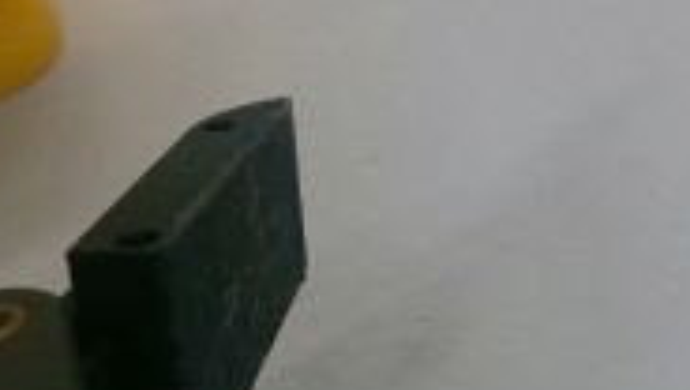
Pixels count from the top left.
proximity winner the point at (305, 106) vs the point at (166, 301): point at (166, 301)
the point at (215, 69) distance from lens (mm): 167
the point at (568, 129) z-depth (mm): 164
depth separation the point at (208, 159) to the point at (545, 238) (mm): 59
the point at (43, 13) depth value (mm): 163
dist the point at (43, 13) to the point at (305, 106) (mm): 50
